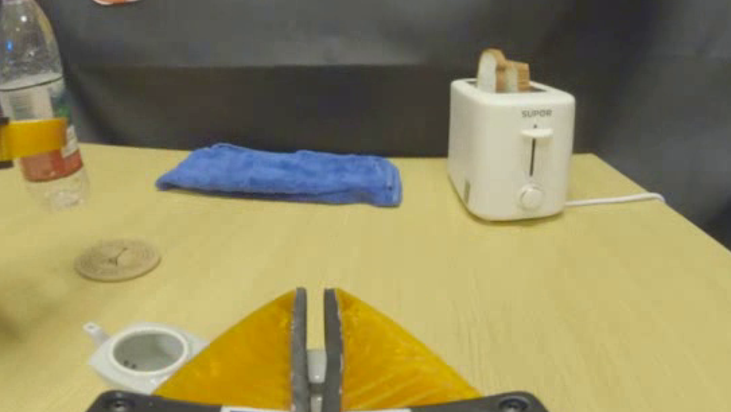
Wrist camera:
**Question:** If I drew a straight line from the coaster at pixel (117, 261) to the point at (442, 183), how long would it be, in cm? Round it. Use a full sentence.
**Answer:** The distance separating the coaster at pixel (117, 261) and the point at (442, 183) is roughly 45 centimeters.

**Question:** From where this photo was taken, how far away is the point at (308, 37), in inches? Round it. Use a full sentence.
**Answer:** Seen from the camera, the point at (308, 37) lies at a depth of 26 inches.

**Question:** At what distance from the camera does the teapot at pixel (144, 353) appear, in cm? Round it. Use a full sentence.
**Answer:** The camera is separated from the teapot at pixel (144, 353) by 22 centimeters.

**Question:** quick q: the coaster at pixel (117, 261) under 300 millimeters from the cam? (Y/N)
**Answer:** N

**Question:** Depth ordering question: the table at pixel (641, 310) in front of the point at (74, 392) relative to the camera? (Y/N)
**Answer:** N

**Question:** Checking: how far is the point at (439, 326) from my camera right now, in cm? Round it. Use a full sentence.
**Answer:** Measured from the camera, the point at (439, 326) is 33 centimeters away.

